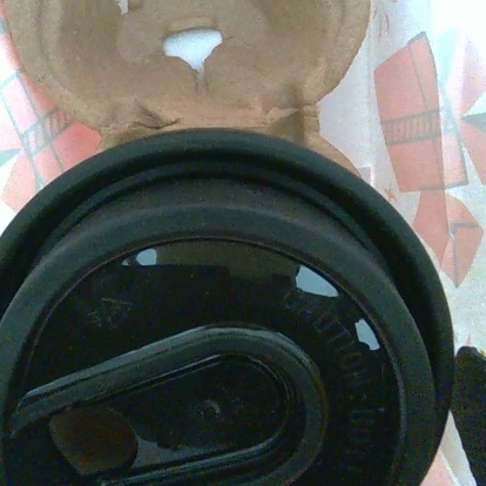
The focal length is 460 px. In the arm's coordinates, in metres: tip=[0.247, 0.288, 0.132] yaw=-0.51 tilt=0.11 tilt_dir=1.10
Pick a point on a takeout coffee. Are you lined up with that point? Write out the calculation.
Takeout coffee: at (200, 321)
Spot straight below the gripper: (224, 379)
Gap right in the picture ≈ -0.004 m
Gap up in the picture ≈ 0.021 m
Picture right, in the arm's axes = (cos(yaw), sin(yaw)) = (cos(-0.51), sin(-0.51)) = (0.873, -0.488)
Picture up, in the arm's axes = (-sin(yaw), cos(yaw)) = (0.488, 0.873)
Move = gap right · picture right + gap up · picture up = -0.004 · (0.873, -0.488) + 0.021 · (0.488, 0.873) = (0.007, 0.020) m
Target = tip + move = (0.247, 0.288) + (0.007, 0.020) = (0.254, 0.308) m
Distance to move = √(0.007² + 0.020²) = 0.021 m
Lined up (within 0.02 m)? 0.021 ≥ 0.02, so no
